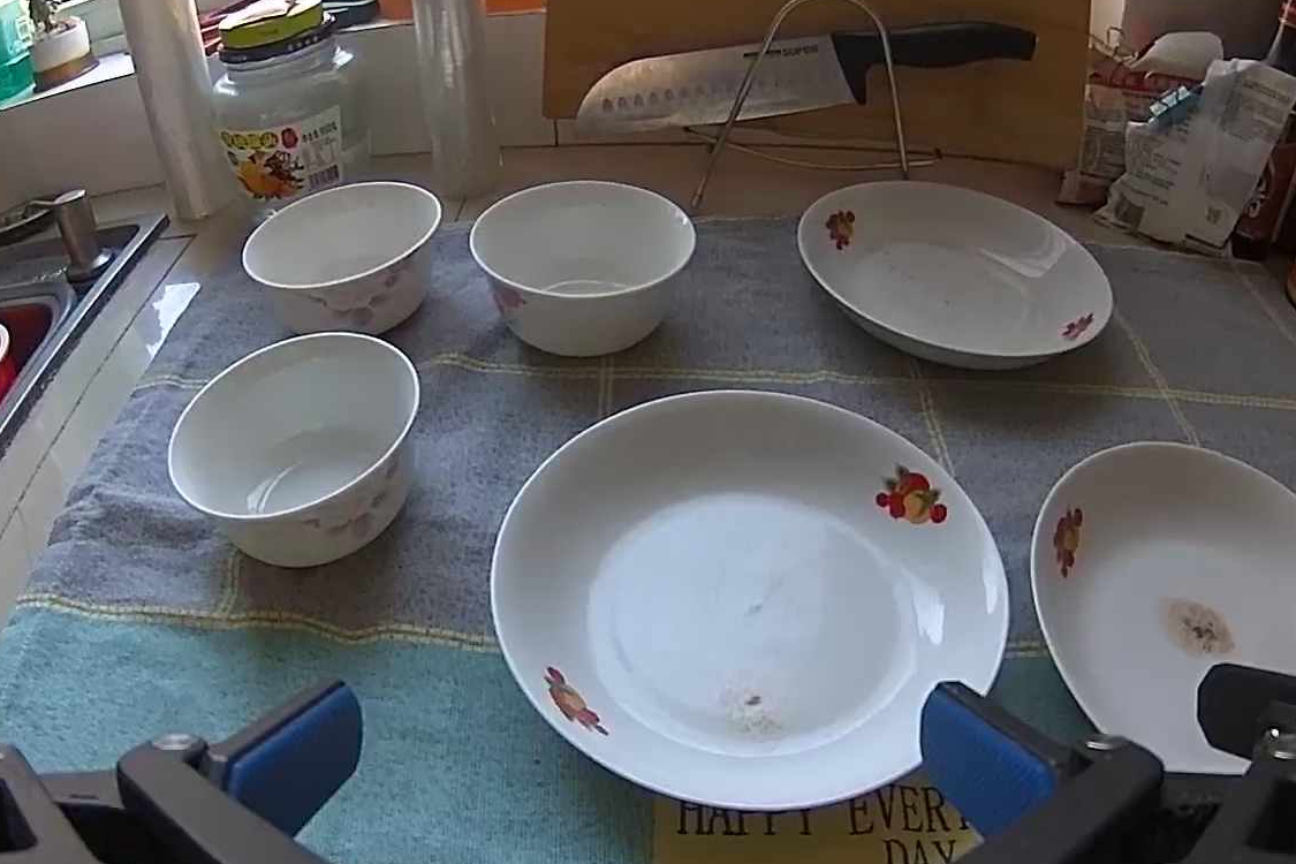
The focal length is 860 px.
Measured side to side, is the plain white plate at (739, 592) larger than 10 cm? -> Yep
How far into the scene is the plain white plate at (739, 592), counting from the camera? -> 32.1 cm
